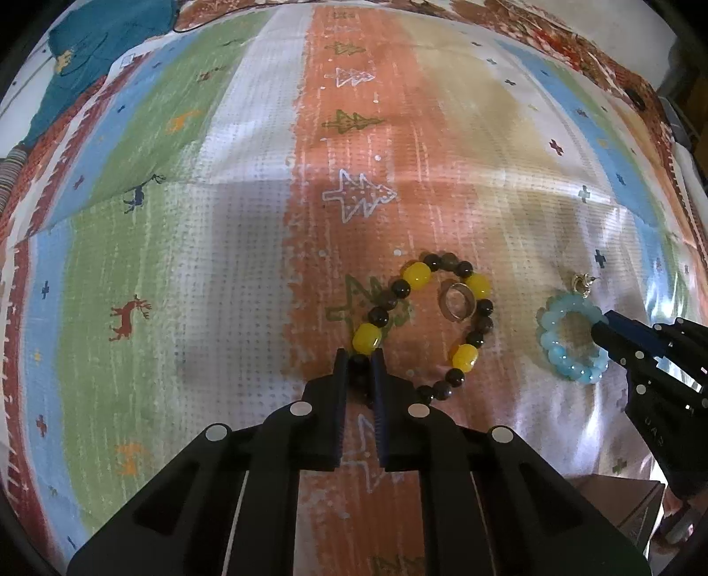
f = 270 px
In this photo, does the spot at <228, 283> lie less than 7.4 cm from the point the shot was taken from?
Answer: no
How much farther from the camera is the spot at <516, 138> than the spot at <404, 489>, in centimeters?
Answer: Roughly 7.0 cm farther from the camera.
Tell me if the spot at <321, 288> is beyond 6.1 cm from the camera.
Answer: yes
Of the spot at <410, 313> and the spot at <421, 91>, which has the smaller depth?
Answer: The spot at <410, 313> sits closer.
